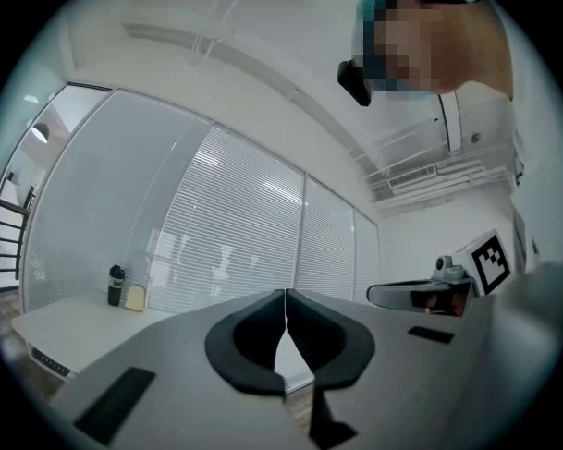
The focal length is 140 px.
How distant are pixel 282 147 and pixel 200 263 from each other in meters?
1.34

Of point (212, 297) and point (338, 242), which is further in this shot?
point (338, 242)

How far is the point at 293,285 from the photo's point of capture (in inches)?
45.71

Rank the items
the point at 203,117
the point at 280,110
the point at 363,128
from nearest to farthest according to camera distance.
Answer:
the point at 203,117 < the point at 280,110 < the point at 363,128

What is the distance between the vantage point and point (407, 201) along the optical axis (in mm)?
2162

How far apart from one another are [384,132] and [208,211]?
2.69 metres

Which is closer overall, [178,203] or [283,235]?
[178,203]

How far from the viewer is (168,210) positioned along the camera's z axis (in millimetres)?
759

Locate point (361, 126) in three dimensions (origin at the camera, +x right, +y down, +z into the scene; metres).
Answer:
(1.244, -1.557, 1.726)

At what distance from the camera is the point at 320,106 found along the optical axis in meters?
1.69

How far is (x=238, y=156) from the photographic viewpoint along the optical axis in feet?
3.62

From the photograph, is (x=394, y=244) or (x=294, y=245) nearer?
(x=294, y=245)

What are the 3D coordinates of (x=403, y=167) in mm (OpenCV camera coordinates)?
(2469, -1180, 2163)

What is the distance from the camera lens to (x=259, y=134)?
1.24 m

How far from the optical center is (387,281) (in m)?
2.25

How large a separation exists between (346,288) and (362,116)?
2477 millimetres

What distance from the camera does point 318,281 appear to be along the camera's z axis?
1.33m

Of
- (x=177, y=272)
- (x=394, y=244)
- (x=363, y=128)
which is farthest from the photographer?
(x=394, y=244)

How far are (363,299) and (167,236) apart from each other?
253.6 centimetres

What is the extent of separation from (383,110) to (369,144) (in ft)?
2.14

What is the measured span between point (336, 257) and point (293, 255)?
646 mm

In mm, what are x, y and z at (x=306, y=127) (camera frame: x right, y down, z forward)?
(346, -1381, 1732)

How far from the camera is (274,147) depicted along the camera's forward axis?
1.32 meters
